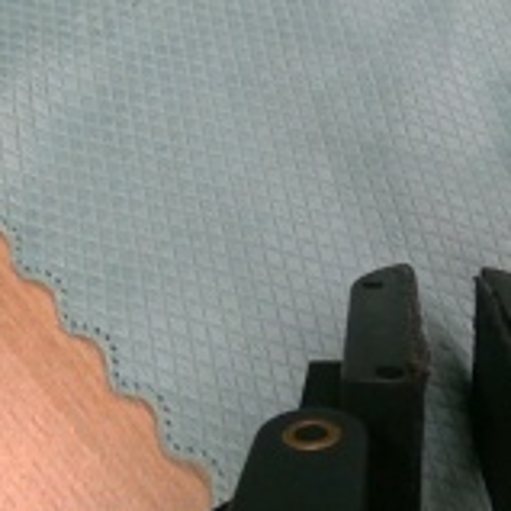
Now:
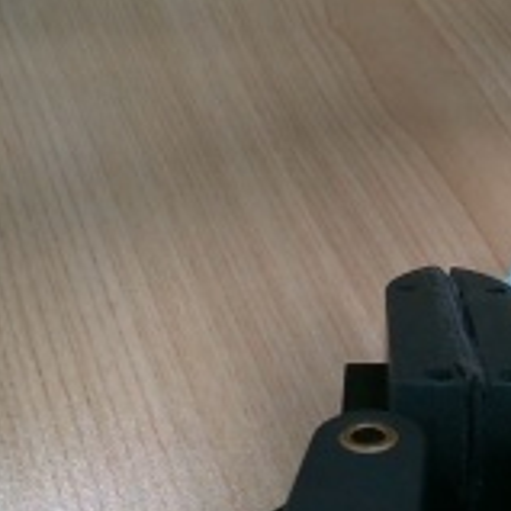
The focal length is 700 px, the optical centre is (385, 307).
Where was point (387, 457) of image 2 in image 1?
on the gripper
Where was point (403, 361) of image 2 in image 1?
on the gripper
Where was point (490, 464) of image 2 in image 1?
moved
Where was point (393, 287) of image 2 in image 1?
on the gripper
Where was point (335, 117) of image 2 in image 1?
out of view
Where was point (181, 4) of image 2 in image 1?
out of view
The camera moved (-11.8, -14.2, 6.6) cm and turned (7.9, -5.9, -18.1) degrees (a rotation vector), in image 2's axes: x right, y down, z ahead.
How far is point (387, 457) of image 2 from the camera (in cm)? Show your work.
Same point in image 1: it moves with the camera, so can't triangulate
Estimated depth ≈ 7.1 cm
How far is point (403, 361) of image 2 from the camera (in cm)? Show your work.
Same point in image 1: it moves with the camera, so can't triangulate
Estimated depth ≈ 8.4 cm
